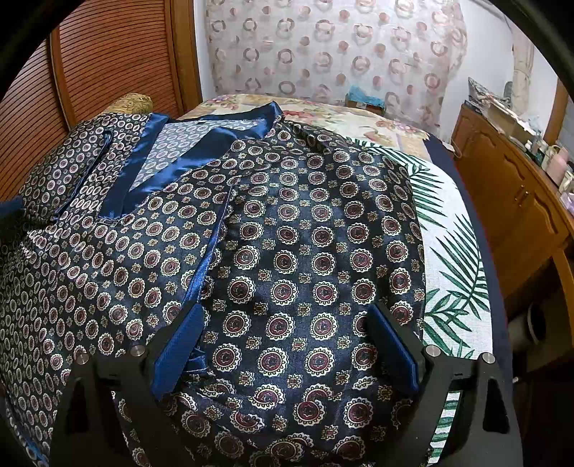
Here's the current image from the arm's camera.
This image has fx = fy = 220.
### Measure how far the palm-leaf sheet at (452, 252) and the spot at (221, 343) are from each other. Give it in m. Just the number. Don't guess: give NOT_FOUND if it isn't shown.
0.198

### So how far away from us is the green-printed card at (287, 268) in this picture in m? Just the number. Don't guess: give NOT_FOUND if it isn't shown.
NOT_FOUND

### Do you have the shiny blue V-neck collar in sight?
yes

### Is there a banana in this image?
no

